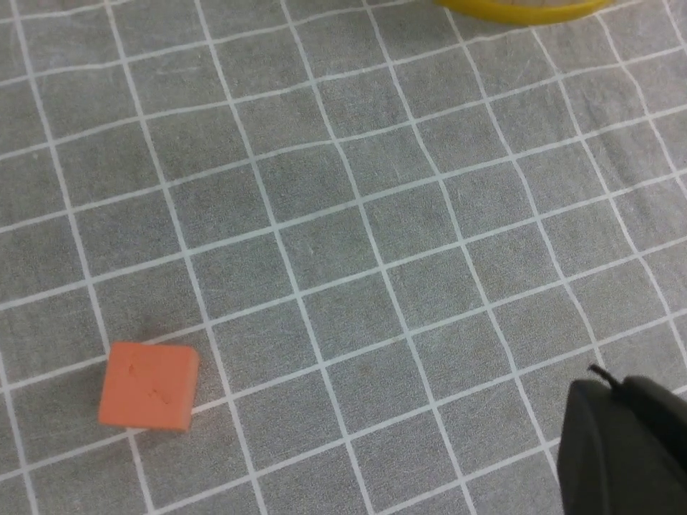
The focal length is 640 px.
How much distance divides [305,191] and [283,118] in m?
0.04

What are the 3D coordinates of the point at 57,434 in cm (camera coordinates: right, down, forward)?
(-13.1, 8.1, 30.0)

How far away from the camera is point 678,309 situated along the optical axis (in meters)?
0.36

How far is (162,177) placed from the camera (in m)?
0.34

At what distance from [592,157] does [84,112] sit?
290 millimetres

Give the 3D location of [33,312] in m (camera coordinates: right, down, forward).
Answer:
(-0.148, 0.027, 0.315)

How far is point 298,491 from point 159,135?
0.20 metres

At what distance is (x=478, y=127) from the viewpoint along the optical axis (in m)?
0.38

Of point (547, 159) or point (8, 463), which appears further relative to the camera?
point (547, 159)

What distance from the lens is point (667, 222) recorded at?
0.38m

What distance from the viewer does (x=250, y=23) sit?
1.242ft

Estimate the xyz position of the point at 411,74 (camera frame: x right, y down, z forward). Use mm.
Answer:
(40, -109, 383)

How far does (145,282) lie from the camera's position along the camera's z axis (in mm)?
325

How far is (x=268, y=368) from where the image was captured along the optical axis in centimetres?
32.0

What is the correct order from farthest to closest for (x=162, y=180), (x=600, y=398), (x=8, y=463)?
(x=162, y=180), (x=8, y=463), (x=600, y=398)

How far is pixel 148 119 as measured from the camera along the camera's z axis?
13.84 inches

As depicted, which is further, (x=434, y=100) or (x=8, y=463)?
(x=434, y=100)

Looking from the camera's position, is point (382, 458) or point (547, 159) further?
point (547, 159)

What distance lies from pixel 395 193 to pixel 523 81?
0.11 metres

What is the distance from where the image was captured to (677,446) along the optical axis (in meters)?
0.09

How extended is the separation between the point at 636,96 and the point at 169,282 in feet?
1.00

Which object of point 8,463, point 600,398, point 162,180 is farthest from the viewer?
point 162,180

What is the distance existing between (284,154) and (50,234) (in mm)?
125
